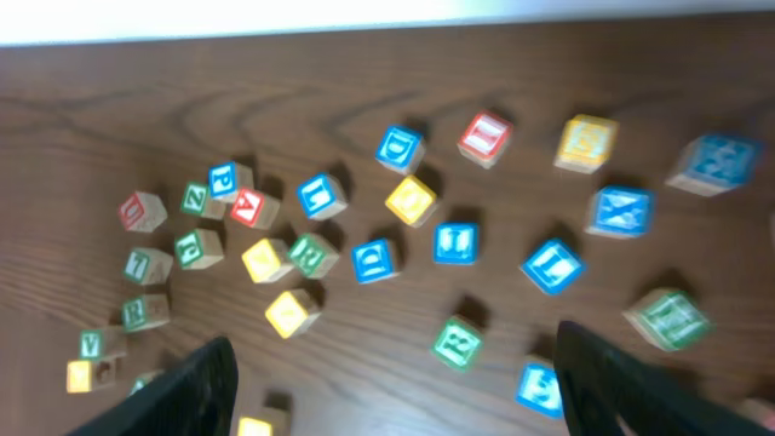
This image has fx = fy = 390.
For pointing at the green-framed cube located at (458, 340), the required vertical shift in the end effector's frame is down.
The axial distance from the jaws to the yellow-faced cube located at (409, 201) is 22.6 cm.
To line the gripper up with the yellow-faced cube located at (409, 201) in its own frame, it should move 2.0 cm to the right and 5.2 cm down.
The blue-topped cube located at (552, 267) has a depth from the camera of 28.3 cm.
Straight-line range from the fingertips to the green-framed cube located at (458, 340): 21.9 cm.
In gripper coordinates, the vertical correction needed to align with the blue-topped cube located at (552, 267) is 8.0 cm down.
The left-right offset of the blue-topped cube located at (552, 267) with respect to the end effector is 12.1 cm to the right.
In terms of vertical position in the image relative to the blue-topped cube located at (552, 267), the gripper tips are further down.
